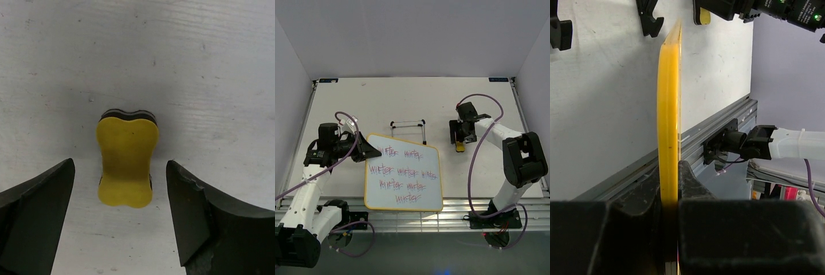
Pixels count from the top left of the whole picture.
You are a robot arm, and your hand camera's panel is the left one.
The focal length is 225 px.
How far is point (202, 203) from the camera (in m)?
0.080
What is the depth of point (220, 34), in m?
0.135
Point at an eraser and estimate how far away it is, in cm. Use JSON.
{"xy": [125, 162], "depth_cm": 15.4}
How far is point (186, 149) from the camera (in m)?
0.170
